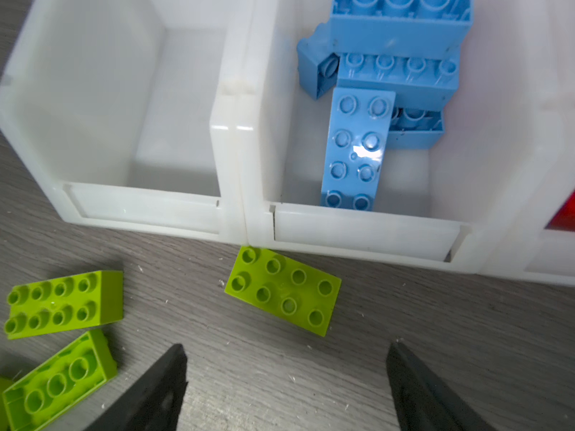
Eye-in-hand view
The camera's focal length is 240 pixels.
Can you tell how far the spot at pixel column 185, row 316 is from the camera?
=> 16.2 centimetres.
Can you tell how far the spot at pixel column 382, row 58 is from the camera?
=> 12.9 centimetres.
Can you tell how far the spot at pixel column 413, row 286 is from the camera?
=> 15.0 centimetres.
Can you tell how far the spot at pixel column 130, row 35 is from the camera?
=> 17.7 centimetres.
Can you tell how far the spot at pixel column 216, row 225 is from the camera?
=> 13.5 centimetres.
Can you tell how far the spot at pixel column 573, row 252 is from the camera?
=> 10.6 centimetres.
